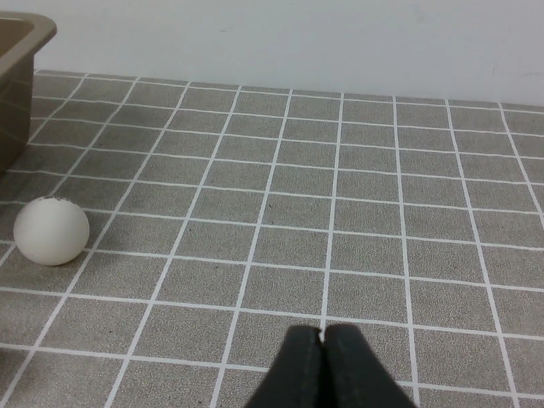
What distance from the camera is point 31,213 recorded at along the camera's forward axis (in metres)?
0.354

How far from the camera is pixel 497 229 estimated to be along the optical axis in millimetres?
403

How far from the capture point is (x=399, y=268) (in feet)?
1.216

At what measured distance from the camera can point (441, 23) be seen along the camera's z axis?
53.5 centimetres

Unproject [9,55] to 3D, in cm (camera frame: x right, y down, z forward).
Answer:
(-16.4, -9.3, 39.8)

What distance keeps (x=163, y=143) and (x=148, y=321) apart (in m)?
0.198

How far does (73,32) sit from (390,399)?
0.558m

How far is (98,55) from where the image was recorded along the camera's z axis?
586mm

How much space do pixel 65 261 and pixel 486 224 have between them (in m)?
0.271

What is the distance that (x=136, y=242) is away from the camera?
394 millimetres

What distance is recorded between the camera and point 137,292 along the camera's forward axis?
355 millimetres

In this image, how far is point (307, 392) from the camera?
0.088m

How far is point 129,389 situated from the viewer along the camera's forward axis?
299 millimetres

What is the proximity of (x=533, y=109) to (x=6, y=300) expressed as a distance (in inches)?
17.94

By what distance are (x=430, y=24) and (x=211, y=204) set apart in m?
0.263

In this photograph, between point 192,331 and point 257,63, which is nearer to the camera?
point 192,331

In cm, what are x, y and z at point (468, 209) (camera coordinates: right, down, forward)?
(13.8, 0.4, 42.3)

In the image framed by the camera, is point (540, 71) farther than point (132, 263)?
Yes

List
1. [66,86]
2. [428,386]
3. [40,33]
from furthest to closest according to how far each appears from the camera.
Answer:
[66,86], [40,33], [428,386]

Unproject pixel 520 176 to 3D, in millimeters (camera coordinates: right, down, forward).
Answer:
(188, -21, 456)

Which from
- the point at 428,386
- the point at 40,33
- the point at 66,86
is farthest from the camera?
the point at 66,86

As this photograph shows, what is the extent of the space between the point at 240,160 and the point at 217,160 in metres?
0.018

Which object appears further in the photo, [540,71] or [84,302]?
[540,71]
